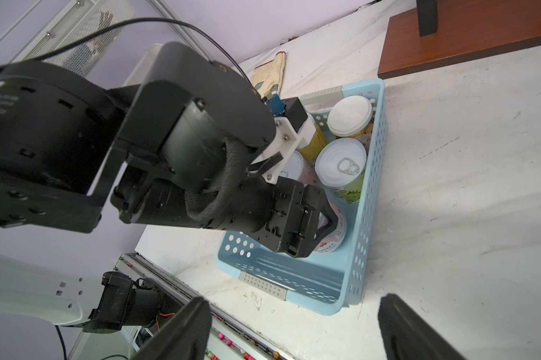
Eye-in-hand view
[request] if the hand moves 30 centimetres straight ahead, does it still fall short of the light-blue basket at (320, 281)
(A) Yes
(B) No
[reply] B
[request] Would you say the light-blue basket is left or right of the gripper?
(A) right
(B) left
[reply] A
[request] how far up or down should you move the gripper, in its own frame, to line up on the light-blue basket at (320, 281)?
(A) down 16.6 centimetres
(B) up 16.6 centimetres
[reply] A
